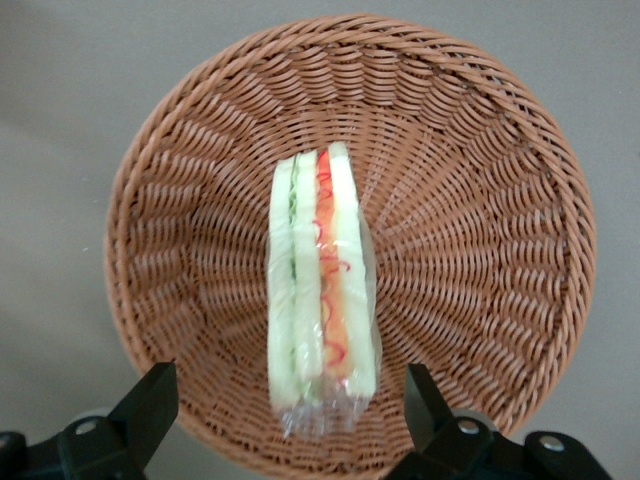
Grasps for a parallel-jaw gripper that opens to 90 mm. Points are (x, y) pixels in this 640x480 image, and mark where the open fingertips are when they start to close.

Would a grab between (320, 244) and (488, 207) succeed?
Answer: No

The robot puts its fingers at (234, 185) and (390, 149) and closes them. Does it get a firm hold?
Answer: No

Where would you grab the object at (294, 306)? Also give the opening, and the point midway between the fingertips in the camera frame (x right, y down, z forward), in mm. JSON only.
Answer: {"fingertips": [[249, 281], [394, 268]], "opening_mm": 73, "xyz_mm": [-1, 15, 195]}

